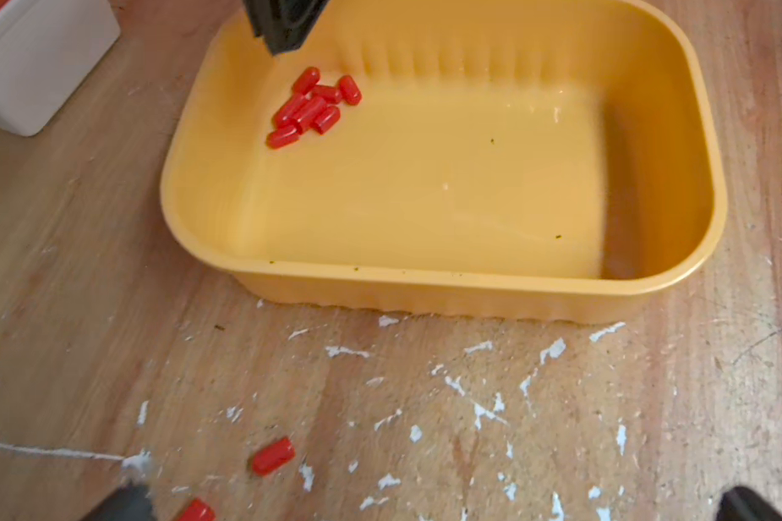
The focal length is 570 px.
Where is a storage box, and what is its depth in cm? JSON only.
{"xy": [519, 180], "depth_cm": 31.9}
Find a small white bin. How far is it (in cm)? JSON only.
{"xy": [6, 82], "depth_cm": 31.7}
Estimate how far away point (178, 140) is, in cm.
26.1
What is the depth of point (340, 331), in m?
0.281
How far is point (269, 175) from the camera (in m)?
0.329
